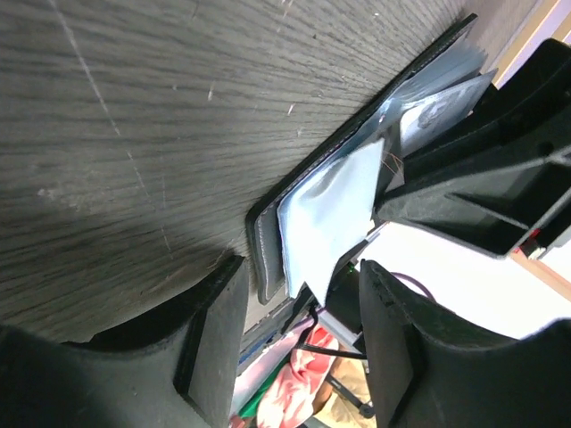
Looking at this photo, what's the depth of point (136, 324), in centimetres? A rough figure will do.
Estimated at 8 cm.
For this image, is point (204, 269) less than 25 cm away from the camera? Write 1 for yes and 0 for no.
1
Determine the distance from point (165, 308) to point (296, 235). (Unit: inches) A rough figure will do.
Approximately 3 in.
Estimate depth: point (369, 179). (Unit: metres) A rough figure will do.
Its depth is about 0.17 m.
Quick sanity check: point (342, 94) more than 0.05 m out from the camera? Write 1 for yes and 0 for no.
1
